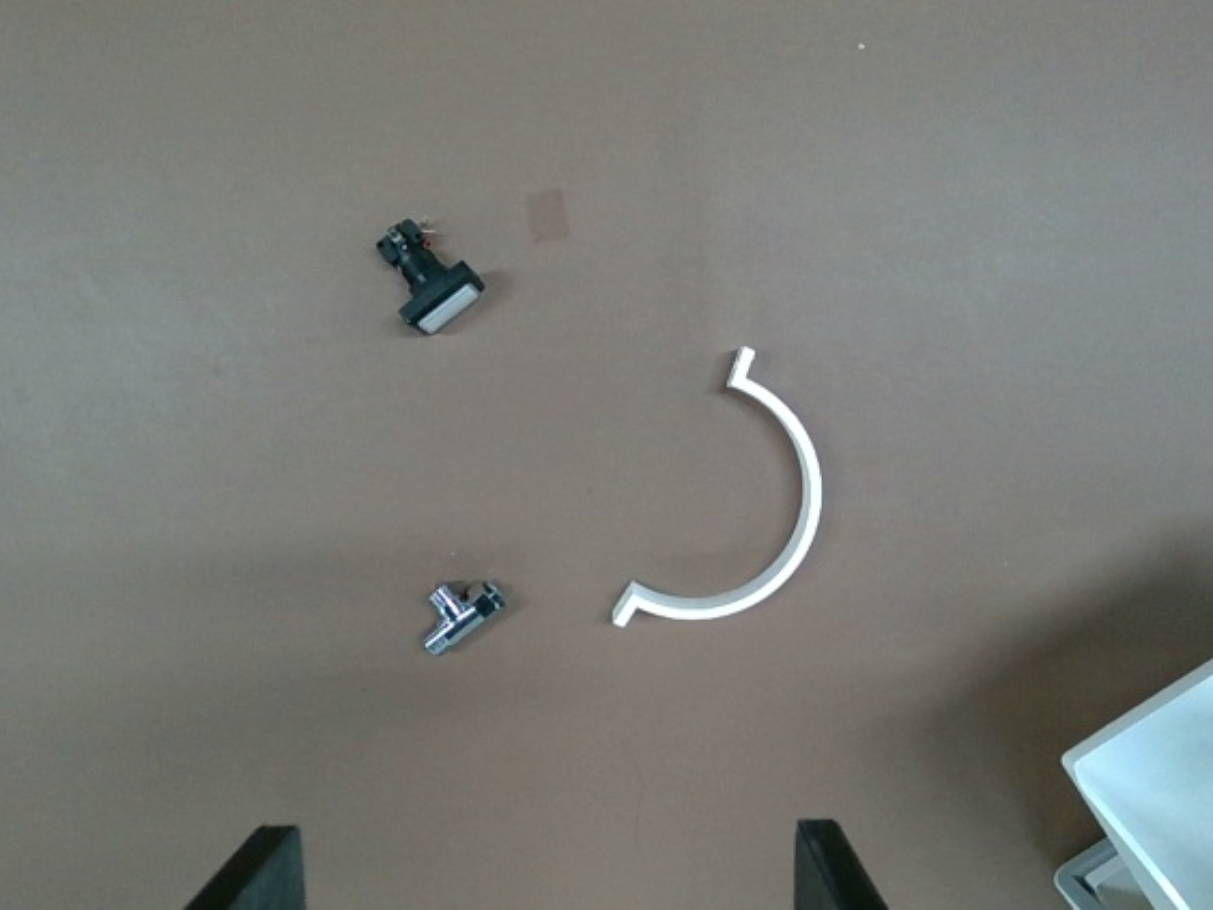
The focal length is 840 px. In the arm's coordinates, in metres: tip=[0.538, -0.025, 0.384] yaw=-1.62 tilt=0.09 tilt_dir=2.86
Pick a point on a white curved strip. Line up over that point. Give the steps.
White curved strip: pixel (639, 596)
Going straight down, the gripper lands at: (603, 517)
Error right in the picture ~ 0.022 m
Error up in the picture ~ -0.049 m
Picture right, in the arm's axes = (cos(yaw), sin(yaw)) = (cos(-1.62), sin(-1.62)) = (-0.049, -0.999)
Picture up, in the arm's axes = (-sin(yaw), cos(yaw)) = (0.999, -0.049)
Move = error right * picture right + error up * picture up = 0.022 * (-0.049, -0.999) + (-0.049) * (0.999, -0.049) = (-0.050, -0.020) m
Target = tip + move = (0.538, -0.025) + (-0.050, -0.020) = (0.488, -0.045) m
Distance to move = sqrt((-0.050)**2 + (-0.020)**2) = 0.054 m
Lined up already (within 0.02 m)? 0.054 >= 0.02, so no
